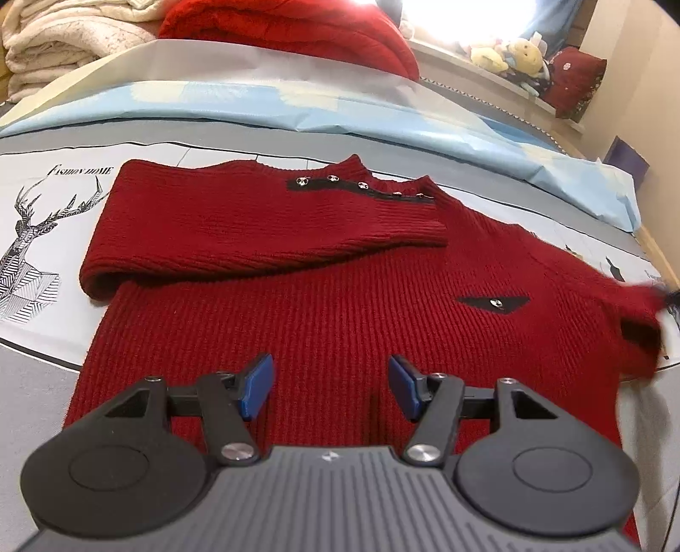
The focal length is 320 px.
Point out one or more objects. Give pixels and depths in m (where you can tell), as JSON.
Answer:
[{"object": "red sweater", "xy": [340, 314], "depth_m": 0.231}, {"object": "button strip", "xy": [360, 187], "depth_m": 0.349}, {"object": "printed bed sheet", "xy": [38, 322]}]

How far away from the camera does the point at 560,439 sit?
5.5 cm

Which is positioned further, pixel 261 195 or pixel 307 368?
pixel 261 195

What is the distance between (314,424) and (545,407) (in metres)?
0.125

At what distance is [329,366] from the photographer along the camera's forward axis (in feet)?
0.641

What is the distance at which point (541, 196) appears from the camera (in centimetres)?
55.8

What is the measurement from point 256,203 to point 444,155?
405 millimetres

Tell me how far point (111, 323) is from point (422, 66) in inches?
50.02

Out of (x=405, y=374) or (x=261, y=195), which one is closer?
(x=405, y=374)

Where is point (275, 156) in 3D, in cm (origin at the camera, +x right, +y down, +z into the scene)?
(-8.1, -17.6, 41.0)

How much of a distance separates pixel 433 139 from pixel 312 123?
0.225 metres

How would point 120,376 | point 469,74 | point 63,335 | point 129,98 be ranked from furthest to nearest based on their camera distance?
point 469,74
point 129,98
point 63,335
point 120,376

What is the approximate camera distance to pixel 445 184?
0.461 meters

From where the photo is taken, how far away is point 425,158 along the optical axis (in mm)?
509

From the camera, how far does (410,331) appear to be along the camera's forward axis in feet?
0.720

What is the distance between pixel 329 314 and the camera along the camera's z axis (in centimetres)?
23.0

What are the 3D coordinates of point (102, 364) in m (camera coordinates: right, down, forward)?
(-0.142, 0.049, 0.154)

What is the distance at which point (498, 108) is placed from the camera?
1.046m
